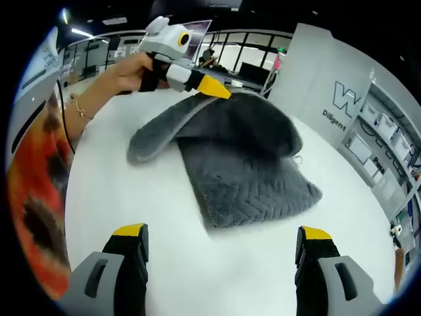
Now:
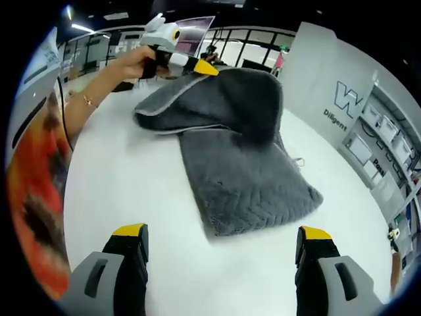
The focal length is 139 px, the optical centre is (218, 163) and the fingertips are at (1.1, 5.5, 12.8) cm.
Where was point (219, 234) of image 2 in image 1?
[218, 225]
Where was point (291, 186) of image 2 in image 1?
[289, 182]
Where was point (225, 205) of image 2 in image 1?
[224, 197]
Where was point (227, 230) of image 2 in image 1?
[225, 221]
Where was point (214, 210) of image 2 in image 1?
[213, 202]
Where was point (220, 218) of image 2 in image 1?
[218, 210]
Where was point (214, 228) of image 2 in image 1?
[213, 219]
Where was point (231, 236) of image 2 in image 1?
[230, 227]
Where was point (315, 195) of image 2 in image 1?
[314, 191]
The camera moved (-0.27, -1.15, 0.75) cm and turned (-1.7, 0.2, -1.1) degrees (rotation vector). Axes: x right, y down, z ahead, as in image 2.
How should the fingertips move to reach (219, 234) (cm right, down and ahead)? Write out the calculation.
Match in image 1: (218, 225)
Lens distortion: too large to triangulate
Depth by eye ~ 14.3 cm
Right of the camera ~ 0.1 cm
Down from the camera ~ 8.0 cm
From the fingertips = (right, down, depth) - fingertips = (0.1, 8.0, 14.3) - (1.1, 5.5, 12.8) = (-1.0, 2.5, 1.5) cm
Between the fingers? no
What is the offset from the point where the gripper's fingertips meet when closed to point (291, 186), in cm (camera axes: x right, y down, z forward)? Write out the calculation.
Match in image 1: (289, 182)
Lens distortion: too large to triangulate
Depth by eye ~ 24.2 cm
Right of the camera ~ 14.1 cm
Down from the camera ~ 4.5 cm
From the fingertips = (right, down, depth) - fingertips = (14.1, 4.5, 24.2) - (1.1, 5.5, 12.8) = (13.0, -1.0, 11.4) cm
Between the fingers? no
